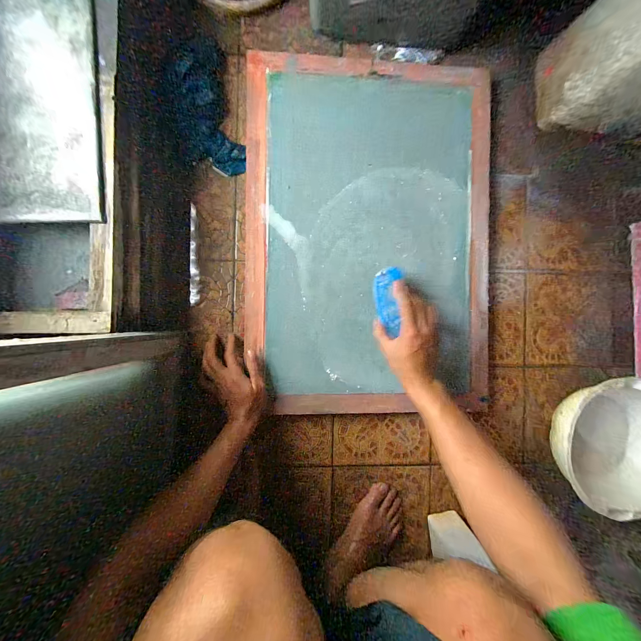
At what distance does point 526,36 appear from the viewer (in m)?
0.555

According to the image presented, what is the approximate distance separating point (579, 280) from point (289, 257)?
1.963 ft

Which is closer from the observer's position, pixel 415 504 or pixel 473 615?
pixel 473 615

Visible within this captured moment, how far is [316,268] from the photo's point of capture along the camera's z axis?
21.02 inches

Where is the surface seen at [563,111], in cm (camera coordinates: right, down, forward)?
(47.9, -41.1, 56.3)

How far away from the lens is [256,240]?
0.524 metres

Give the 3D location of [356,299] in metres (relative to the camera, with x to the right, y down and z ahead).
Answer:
(0.067, -0.040, 0.538)

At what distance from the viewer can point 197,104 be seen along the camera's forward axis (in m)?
0.515

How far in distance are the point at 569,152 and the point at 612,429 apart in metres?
0.572

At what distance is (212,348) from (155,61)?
48.0 cm

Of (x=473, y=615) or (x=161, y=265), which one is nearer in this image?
(x=473, y=615)

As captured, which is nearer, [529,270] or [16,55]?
[16,55]

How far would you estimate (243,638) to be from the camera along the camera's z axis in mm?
156

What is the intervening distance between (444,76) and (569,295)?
0.504 m

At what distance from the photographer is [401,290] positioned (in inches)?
18.18

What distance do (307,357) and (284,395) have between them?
0.078 m

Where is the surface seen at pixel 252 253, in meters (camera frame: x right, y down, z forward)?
(-0.124, -0.122, 0.522)

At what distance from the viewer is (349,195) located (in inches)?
21.29

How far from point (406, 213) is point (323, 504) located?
1.878ft

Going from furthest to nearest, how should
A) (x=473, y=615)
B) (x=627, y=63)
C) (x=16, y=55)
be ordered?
(x=627, y=63) > (x=16, y=55) > (x=473, y=615)

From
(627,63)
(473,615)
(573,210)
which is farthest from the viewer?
(573,210)

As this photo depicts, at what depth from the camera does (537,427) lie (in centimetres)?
57.8

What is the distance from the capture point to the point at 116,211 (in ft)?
1.321
